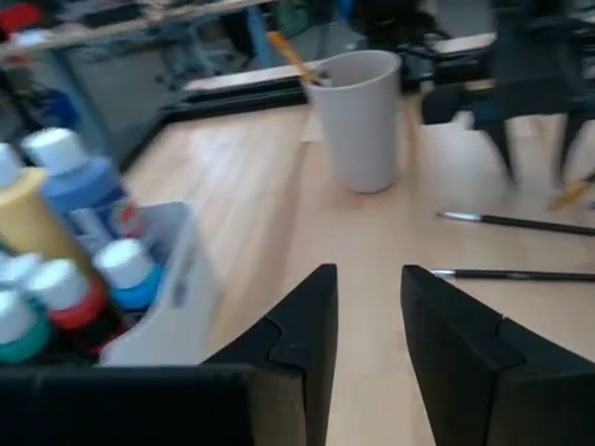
How wide does the hand have to open to take the tall white cup near (357, 104)?
[A] 3.9 centimetres
[B] 2.2 centimetres
[C] 12.3 centimetres
[D] 6.9 centimetres
[D] 6.9 centimetres
What's the real length of the tall white cup near (357, 104), longest dimension?
[A] 13.0 centimetres
[B] 23.2 centimetres
[A] 13.0 centimetres
